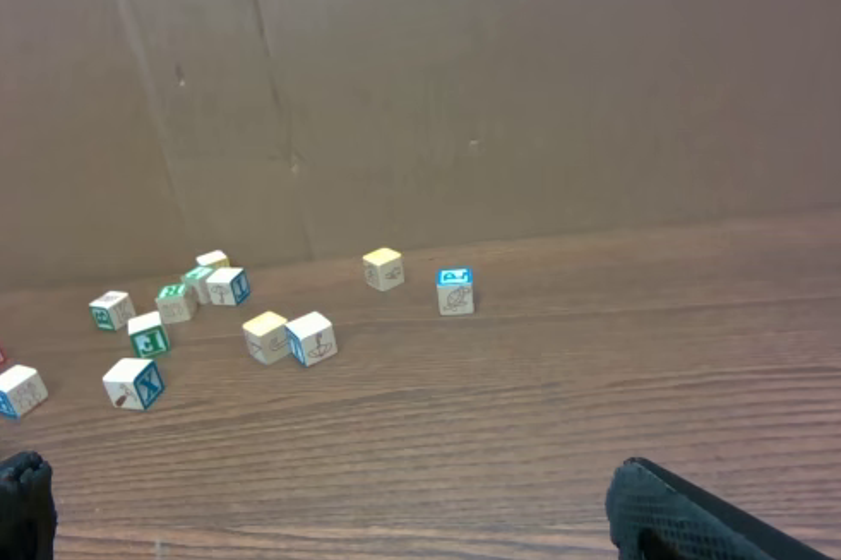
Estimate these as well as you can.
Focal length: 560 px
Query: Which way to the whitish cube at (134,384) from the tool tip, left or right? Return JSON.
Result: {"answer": "left"}
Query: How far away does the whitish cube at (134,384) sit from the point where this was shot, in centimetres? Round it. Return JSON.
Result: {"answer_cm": 43}
